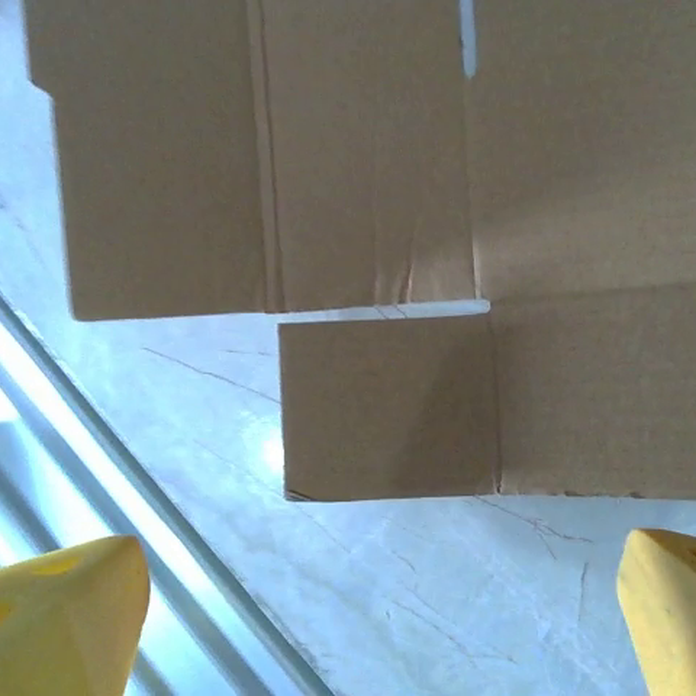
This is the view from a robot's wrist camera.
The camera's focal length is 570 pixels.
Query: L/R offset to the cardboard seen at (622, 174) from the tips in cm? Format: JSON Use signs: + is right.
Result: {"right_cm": 5.6}
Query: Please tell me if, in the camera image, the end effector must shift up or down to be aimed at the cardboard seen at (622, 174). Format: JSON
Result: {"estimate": "up"}
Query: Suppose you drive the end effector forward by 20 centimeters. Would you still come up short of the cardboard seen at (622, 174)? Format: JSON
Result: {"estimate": false}
